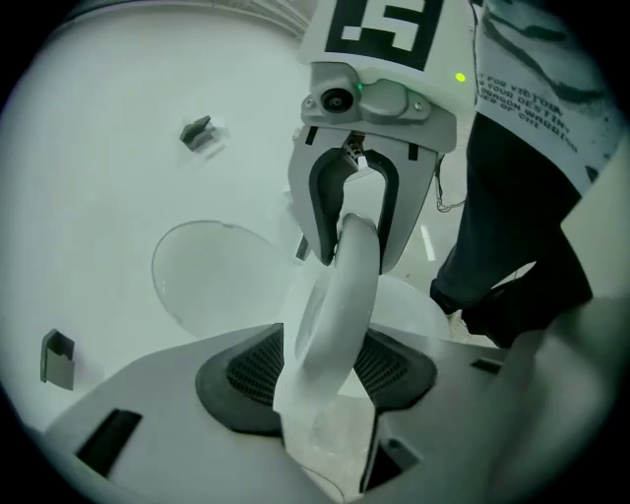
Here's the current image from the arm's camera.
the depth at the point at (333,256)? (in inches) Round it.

5 inches

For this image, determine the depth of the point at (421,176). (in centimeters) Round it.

7 centimeters

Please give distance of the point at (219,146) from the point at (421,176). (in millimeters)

983 millimeters

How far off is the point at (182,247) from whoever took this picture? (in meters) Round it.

0.32 meters

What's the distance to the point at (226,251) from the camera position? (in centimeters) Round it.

42 centimeters

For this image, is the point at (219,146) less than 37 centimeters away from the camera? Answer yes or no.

no

